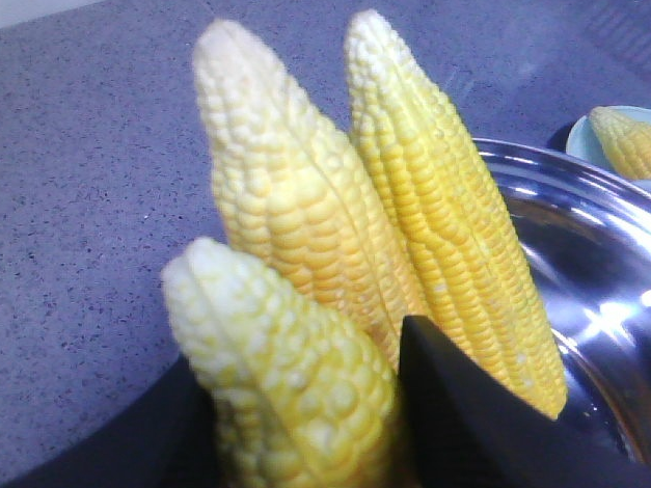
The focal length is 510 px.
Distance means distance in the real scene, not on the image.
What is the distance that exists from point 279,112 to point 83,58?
34.4cm

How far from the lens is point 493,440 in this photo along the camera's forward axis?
0.071 metres

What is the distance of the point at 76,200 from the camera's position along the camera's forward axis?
1.057 feet

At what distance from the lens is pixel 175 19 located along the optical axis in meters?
0.441

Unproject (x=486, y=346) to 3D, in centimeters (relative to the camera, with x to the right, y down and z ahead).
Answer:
(6.0, 3.8, 19.7)

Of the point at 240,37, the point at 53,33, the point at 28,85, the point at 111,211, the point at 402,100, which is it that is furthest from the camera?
the point at 53,33

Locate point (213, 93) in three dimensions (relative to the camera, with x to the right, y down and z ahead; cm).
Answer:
(-2.5, -3.3, 11.3)

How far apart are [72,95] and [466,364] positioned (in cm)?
36.9

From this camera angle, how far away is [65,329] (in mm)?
278

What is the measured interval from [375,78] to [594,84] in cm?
46.8

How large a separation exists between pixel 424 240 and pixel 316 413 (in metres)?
0.101

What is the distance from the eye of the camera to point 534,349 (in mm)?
205

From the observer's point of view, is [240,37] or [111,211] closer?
[240,37]

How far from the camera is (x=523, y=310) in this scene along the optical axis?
0.655 feet

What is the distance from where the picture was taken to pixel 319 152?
12.2cm

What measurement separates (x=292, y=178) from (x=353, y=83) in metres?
0.063

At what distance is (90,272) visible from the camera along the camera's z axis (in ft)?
0.980

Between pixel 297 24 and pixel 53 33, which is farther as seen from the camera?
pixel 297 24

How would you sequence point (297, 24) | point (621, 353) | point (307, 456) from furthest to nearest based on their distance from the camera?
point (297, 24) → point (621, 353) → point (307, 456)

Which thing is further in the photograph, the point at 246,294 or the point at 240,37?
the point at 240,37

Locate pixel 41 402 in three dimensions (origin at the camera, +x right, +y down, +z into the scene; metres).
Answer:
(-0.140, 0.078, 0.257)

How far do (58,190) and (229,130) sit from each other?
0.834 ft

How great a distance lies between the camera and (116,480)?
0.061 metres
